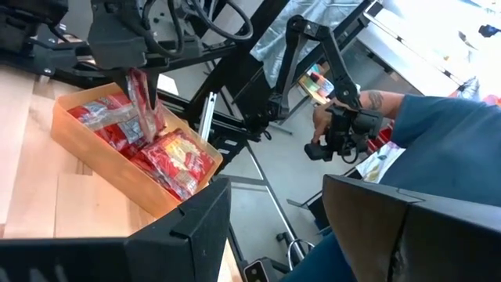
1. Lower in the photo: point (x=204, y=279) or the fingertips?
Point (x=204, y=279).
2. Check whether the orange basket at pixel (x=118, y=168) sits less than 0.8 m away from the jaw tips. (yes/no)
Yes.
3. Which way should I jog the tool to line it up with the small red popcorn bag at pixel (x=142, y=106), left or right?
Left.
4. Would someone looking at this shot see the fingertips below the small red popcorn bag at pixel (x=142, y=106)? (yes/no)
Yes.
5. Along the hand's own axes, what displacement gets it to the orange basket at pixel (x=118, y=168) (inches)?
8.5 in left / 4.4 in down / 9.9 in forward.
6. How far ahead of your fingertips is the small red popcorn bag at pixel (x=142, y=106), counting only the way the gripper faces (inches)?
~10.7 in.
